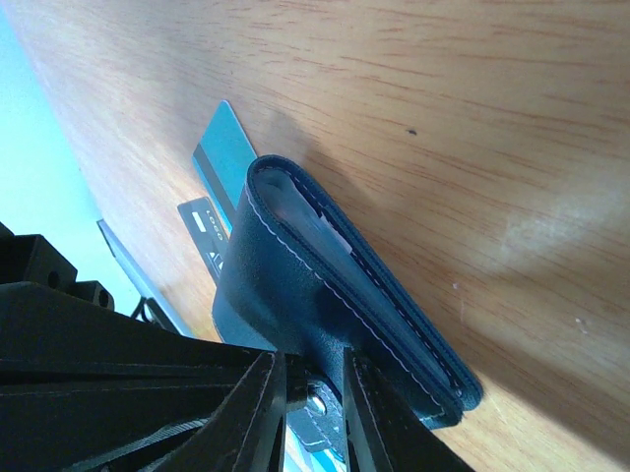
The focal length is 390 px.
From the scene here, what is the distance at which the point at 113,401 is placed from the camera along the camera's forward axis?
8.7 cm

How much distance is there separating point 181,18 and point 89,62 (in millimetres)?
147

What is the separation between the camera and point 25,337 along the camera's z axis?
0.285 feet

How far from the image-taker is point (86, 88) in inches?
10.39

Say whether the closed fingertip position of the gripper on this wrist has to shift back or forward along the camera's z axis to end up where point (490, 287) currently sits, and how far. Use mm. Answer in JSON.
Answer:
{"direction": "back", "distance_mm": 24}

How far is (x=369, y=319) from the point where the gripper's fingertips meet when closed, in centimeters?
2.2

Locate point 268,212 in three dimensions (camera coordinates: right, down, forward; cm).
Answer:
(-1.0, -0.5, 9.1)

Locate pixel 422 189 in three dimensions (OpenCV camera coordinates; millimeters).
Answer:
(21, -8, 73)

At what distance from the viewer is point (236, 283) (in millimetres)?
121

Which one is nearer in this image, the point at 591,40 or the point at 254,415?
the point at 591,40

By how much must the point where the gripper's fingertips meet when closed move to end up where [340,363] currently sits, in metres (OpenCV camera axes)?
(0.007, 0.000, 0.006)

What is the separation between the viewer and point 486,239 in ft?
0.220

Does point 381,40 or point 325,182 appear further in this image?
point 325,182

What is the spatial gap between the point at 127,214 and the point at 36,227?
1.064ft

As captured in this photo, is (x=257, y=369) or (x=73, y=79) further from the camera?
(x=73, y=79)

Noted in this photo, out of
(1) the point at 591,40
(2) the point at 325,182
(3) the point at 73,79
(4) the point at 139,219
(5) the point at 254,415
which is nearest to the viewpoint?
(1) the point at 591,40

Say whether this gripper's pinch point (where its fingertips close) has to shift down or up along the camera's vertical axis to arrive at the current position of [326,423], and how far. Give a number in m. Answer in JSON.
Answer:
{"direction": "down", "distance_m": 0.026}

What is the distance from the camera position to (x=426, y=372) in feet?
0.270

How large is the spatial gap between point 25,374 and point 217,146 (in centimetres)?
8.6

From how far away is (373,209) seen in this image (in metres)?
0.087

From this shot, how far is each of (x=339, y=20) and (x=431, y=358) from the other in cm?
7.1

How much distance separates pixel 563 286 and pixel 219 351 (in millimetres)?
82

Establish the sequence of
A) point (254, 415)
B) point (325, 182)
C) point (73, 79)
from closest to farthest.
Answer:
point (254, 415) < point (325, 182) < point (73, 79)

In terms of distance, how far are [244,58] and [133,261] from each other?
20.02 inches

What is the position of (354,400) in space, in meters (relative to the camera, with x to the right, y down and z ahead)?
(0.008, 0.032, 0.074)

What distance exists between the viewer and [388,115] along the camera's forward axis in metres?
0.072

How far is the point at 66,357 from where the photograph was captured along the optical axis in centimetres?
8.8
